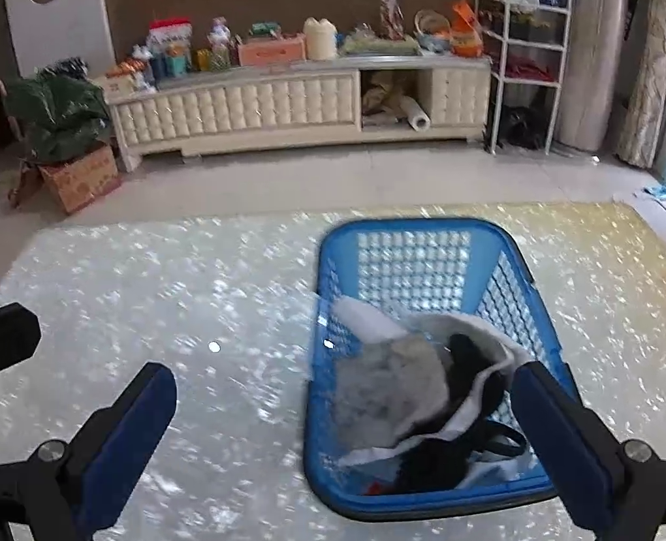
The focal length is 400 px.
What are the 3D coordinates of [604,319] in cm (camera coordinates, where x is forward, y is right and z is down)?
(39.3, 32.0, 6.2)

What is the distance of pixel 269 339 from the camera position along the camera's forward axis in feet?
1.351

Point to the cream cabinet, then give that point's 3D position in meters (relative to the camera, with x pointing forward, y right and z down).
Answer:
[277, 106], at (1.560, -0.233, -0.682)

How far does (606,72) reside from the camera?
4.386 ft

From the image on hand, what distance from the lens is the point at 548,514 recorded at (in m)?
0.247

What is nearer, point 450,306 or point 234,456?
point 234,456

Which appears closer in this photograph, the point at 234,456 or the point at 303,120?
the point at 234,456

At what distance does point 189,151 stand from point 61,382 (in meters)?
1.480

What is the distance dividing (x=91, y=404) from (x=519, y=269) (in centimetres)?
43.3

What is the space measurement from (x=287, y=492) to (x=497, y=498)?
0.182m

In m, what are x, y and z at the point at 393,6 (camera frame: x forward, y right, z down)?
(1.368, 0.242, -1.074)

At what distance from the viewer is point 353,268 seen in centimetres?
38.3

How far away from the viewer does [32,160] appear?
4.783 ft

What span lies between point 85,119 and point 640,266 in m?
1.867

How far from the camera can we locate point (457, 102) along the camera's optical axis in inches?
61.89

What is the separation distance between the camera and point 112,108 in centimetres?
146.7

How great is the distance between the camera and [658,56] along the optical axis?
1.162m
